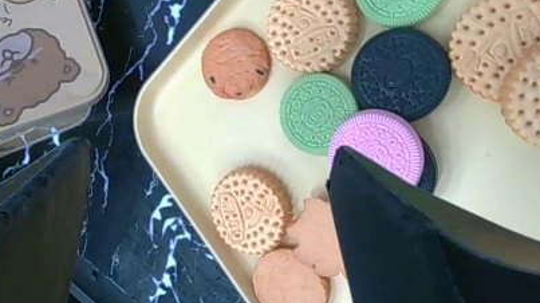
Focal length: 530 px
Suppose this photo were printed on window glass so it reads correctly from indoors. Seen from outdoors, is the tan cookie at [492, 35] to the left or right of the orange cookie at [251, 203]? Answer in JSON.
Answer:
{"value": "left"}
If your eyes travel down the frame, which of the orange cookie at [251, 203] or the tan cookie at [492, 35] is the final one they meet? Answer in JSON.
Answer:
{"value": "the orange cookie"}
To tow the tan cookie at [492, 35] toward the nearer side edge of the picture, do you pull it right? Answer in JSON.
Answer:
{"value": "yes"}
